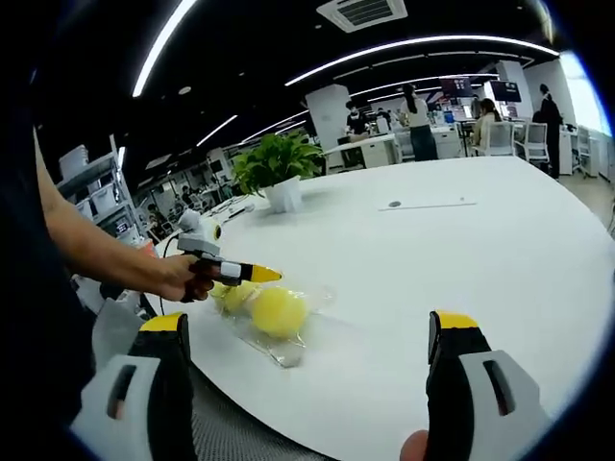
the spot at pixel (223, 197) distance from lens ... 213.5 in
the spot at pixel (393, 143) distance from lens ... 112.7 in
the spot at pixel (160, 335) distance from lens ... 2.7 in
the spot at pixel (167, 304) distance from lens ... 17.5 in
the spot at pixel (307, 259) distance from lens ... 18.1 in
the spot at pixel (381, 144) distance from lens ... 108.8 in
